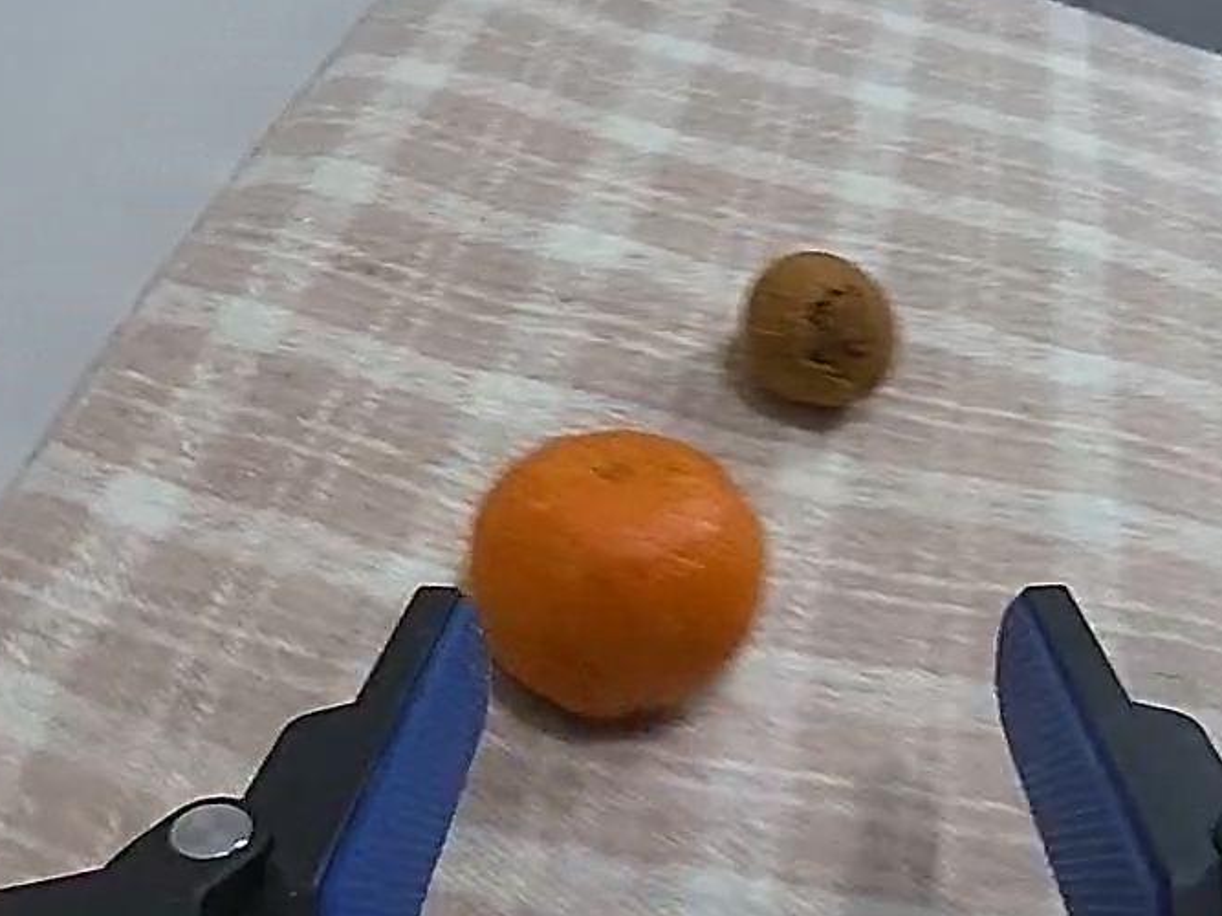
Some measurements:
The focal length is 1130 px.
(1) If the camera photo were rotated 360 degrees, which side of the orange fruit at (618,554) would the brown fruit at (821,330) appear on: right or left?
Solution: Right
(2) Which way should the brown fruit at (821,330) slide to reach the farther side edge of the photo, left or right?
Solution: Left
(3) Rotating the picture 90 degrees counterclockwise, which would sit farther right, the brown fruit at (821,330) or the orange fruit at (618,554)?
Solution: The orange fruit
